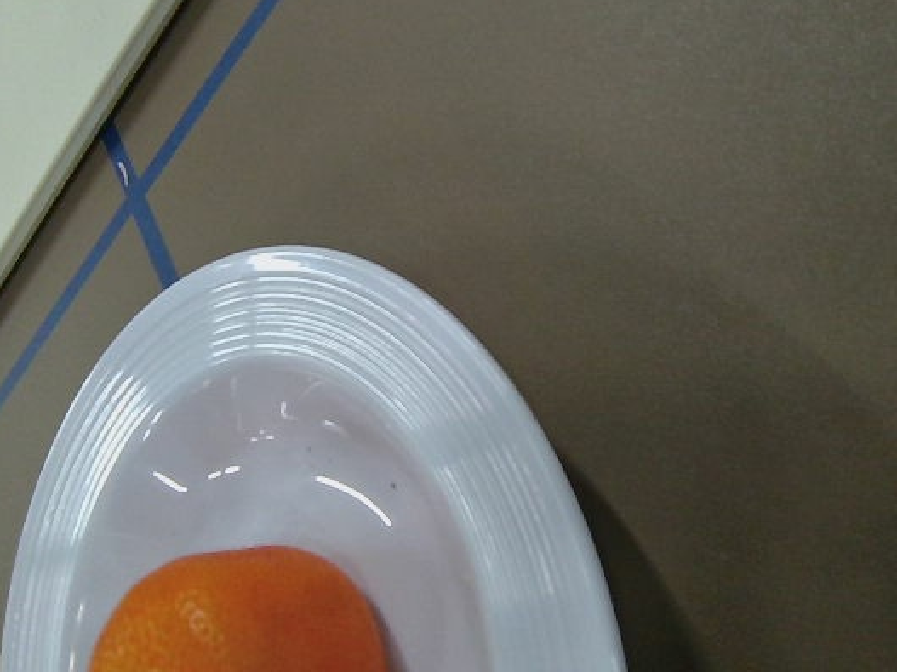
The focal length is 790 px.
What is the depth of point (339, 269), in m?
0.192
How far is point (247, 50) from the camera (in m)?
0.298
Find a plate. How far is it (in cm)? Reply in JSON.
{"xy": [293, 398], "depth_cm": 21.2}
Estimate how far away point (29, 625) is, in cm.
25.4
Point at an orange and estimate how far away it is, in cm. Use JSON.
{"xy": [252, 637], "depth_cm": 16.7}
